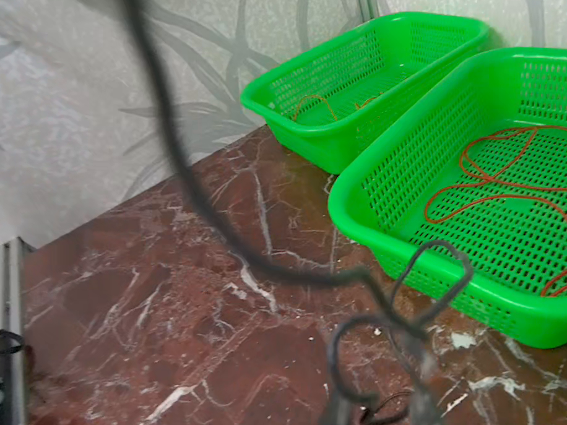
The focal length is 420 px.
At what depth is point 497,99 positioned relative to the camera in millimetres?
532

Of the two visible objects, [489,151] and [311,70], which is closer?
[489,151]

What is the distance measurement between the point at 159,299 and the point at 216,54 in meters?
0.433

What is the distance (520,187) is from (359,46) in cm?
43.9

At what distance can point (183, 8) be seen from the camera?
2.387 feet

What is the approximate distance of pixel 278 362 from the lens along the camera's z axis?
0.416 meters

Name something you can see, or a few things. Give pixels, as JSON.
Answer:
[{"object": "blurred black strand", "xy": [155, 79]}, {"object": "orange cable", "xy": [320, 98]}, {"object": "red cable", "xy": [515, 187]}]

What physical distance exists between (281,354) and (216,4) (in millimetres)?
580

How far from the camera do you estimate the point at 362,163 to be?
428 millimetres

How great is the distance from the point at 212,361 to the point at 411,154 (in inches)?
11.35

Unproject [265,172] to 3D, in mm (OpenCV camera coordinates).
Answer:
(-22, -60, 675)

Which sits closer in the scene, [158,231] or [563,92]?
[563,92]

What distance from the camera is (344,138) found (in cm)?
52.7

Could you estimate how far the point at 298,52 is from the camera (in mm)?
842

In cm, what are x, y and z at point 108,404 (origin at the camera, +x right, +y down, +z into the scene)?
(-15.6, 16.5, 45.9)

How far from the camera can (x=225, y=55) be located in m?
0.788

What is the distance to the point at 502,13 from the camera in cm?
58.4
